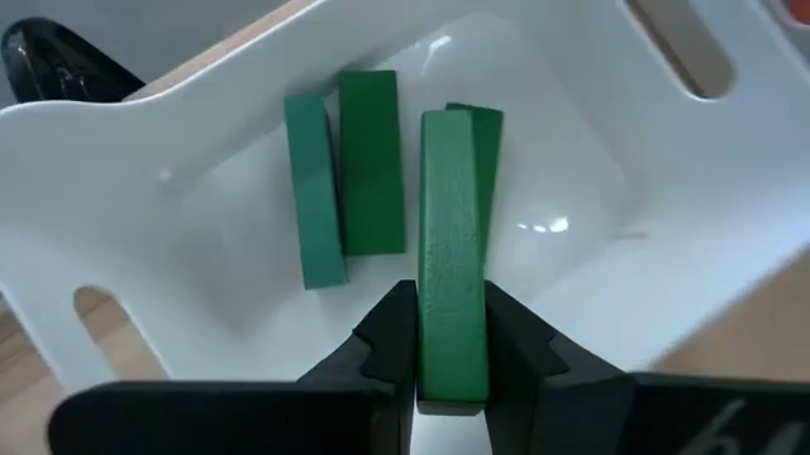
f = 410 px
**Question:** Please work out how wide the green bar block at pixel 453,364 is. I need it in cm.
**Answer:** about 1.3cm

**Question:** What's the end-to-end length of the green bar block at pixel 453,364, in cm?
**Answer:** about 6.9cm

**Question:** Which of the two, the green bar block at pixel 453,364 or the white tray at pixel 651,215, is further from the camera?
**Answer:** the white tray

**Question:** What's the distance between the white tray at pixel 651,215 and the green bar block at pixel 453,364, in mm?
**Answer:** about 141mm

